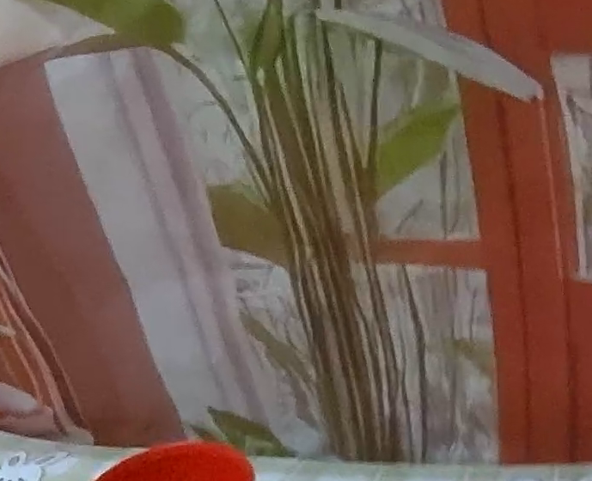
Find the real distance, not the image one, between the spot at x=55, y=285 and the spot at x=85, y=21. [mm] 239
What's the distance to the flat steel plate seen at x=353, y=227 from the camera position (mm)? No flat steel plate visible
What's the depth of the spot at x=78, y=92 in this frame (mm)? 467
